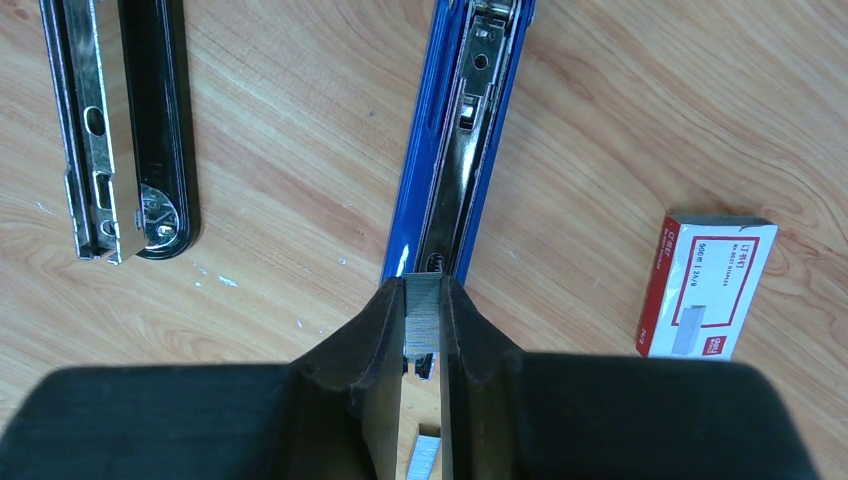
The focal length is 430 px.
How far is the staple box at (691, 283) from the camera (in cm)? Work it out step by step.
True size: about 4.2 cm
Opposite edges: (652, 273), (751, 299)
Size in the image = sqrt((751 - 652)^2 + (299 - 273)^2) = 102 px
Distance from the camera = focal length * true size / size in the image = 430 * 4.2 / 102 = 17.7 cm
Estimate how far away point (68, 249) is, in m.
0.187
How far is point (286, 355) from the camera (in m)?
0.210
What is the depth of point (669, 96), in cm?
16.2
